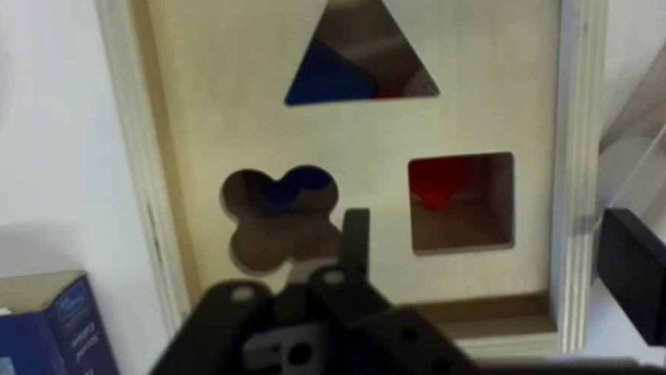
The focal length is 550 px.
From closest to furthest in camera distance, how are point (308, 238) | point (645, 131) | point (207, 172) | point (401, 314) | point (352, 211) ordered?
point (401, 314) < point (352, 211) < point (207, 172) < point (308, 238) < point (645, 131)

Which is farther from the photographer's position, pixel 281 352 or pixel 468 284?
pixel 468 284

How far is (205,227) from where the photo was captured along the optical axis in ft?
0.618

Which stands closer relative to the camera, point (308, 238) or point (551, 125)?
point (551, 125)

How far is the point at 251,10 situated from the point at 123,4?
3.4 centimetres

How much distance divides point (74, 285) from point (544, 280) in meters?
0.260

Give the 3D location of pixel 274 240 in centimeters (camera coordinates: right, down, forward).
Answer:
(-2.2, 2.0, 21.2)

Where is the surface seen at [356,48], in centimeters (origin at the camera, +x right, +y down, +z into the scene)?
(1.1, -6.5, 25.7)

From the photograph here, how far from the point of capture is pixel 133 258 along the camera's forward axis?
13.11 inches

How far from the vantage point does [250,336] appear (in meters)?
0.106

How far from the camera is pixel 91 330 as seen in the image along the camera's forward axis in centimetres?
33.9

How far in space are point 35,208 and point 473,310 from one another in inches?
9.93

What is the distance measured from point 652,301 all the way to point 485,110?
0.240 feet

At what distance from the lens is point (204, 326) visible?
4.17 inches

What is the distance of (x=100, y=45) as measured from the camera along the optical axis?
0.955 feet

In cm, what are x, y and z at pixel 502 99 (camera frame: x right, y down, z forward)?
(5.3, -2.8, 16.9)

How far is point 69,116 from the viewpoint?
305 mm

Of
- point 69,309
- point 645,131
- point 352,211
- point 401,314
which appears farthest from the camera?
point 69,309

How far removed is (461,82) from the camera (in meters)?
0.168

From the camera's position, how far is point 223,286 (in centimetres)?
11.7

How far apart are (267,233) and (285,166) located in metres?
0.044

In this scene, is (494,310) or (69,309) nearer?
(494,310)

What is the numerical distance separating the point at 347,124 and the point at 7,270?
0.260m
